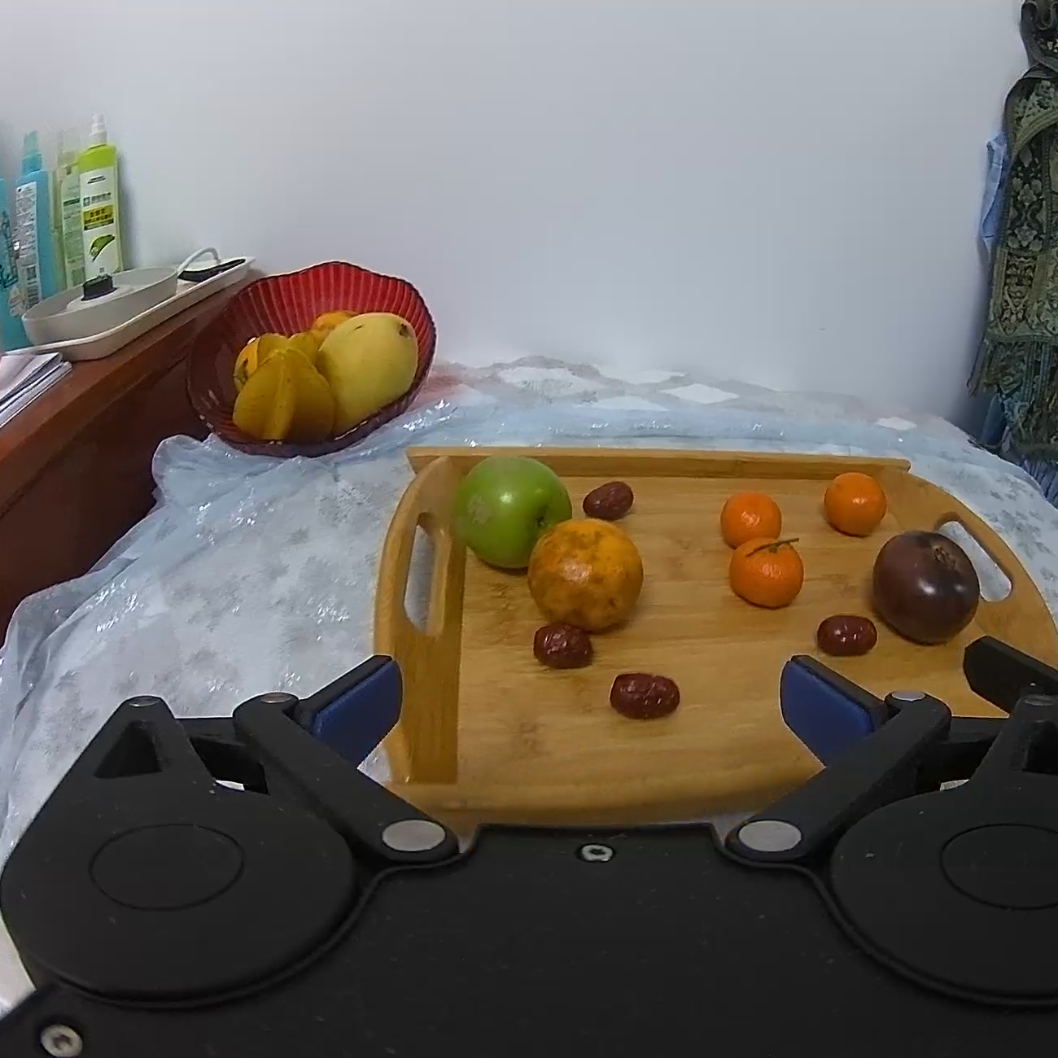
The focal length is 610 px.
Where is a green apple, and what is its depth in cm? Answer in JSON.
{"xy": [509, 509], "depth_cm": 29.2}
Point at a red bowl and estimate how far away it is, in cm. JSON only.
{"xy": [225, 367], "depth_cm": 43.5}
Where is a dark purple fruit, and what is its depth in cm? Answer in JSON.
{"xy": [926, 587], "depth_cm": 27.9}
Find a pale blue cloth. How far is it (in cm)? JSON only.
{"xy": [216, 570], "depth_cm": 31.1}
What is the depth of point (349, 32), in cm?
45.9
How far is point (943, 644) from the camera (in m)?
0.30
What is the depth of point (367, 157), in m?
0.55
